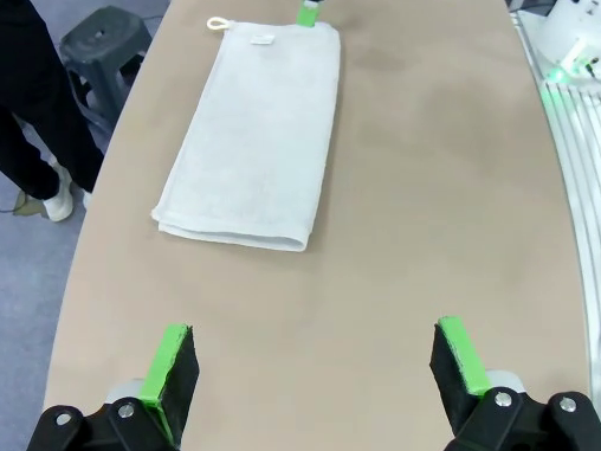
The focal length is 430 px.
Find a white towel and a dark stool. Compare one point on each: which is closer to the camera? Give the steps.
White towel: pixel (253, 135), depth ≈ 51.4 cm
Dark stool: pixel (102, 42), depth ≈ 124.3 cm
Depths: 51.4 < 124.3
Answer: white towel
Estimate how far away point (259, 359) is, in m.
0.401
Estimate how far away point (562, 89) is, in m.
0.780
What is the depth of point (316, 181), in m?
0.480
